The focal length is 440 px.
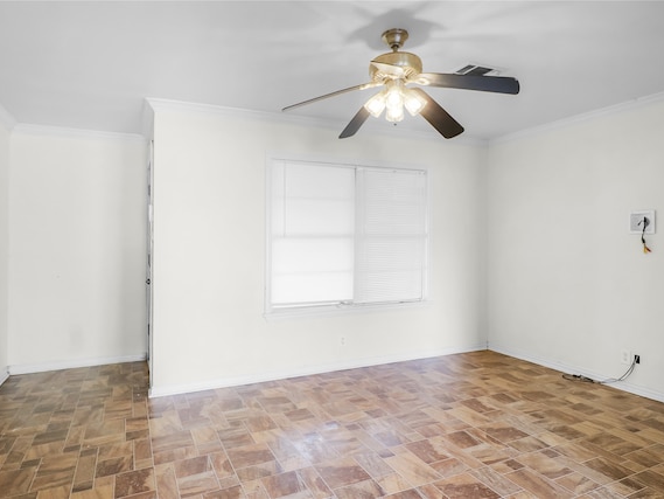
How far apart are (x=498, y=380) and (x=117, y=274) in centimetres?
405

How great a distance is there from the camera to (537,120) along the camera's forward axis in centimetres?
435

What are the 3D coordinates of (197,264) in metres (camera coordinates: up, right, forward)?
(-0.13, -1.19, 3.87)

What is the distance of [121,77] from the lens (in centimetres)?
311

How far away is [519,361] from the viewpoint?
4.75 m

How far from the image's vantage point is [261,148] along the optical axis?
4097mm

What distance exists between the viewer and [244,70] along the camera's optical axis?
3.03 m

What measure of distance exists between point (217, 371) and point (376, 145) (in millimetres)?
2751

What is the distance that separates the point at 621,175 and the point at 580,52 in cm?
163

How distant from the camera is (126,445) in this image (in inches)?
111

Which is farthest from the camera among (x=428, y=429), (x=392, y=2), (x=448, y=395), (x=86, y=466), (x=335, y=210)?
(x=335, y=210)

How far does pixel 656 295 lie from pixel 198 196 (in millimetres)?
3984

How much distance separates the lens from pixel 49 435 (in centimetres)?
296

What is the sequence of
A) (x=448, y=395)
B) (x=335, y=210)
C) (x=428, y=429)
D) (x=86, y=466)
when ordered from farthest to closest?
(x=335, y=210) → (x=448, y=395) → (x=428, y=429) → (x=86, y=466)

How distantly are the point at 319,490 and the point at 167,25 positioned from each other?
104 inches

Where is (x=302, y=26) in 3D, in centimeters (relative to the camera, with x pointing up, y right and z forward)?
(123, -16, 240)

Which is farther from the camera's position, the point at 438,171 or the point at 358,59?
the point at 438,171

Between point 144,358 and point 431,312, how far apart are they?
10.6 ft

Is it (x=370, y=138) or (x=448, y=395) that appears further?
(x=370, y=138)

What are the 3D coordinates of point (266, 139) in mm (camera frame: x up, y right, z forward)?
(1036, -617, 4112)

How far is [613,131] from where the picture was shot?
3941 millimetres

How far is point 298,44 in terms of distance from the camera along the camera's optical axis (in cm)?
263

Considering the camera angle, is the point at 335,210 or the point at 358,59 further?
the point at 335,210
